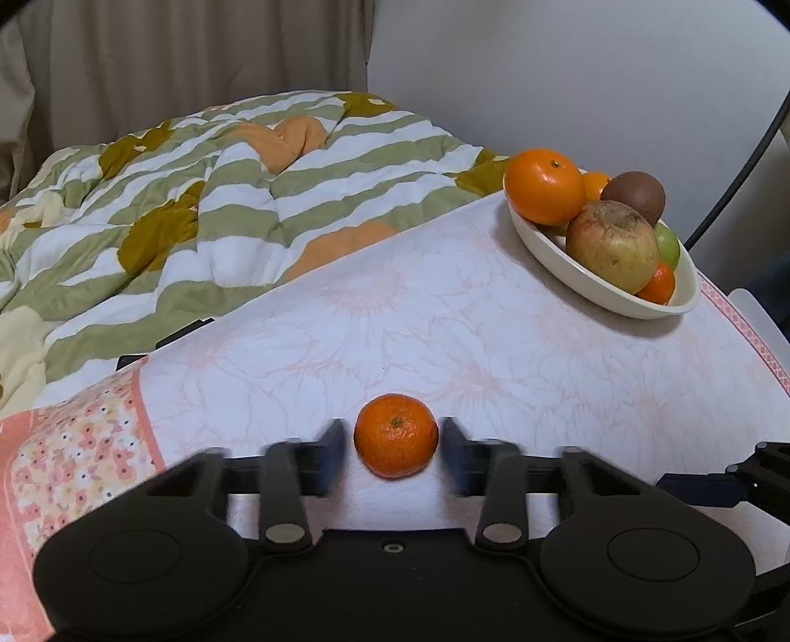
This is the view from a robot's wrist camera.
Input: Which side of the image centre has room free of the white oval ceramic bowl at x=583, y=277, right or left?
Output: left
Input: Should someone behind the camera, looking the same way, grab the white oval ceramic bowl at x=583, y=277 with their left or right hand to avoid reaching across their body?
Output: right
